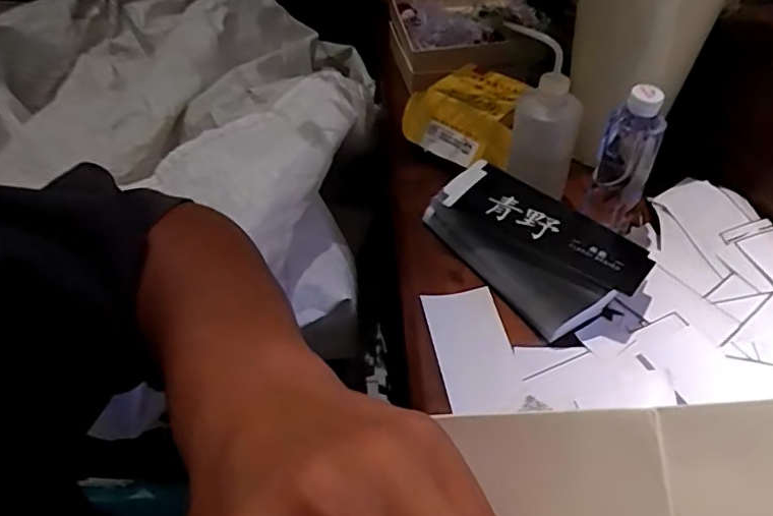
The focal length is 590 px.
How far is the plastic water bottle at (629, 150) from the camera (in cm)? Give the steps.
Edges: (647, 83), (610, 229)
True size ≈ 16.1 cm
Apparent size = √((647 - 610)² + (229 - 83)²) = 151 px
Distance = focal length × true size / apparent size = 590 × 16.1 / 151 = 62.9 cm
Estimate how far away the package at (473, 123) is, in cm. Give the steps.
Edges: (406, 103), (511, 139)
True size ≈ 14.4 cm
Apparent size = √((511 - 406)² + (139 - 103)²) = 111 px
Distance = focal length × true size / apparent size = 590 × 14.4 / 111 = 76.5 cm
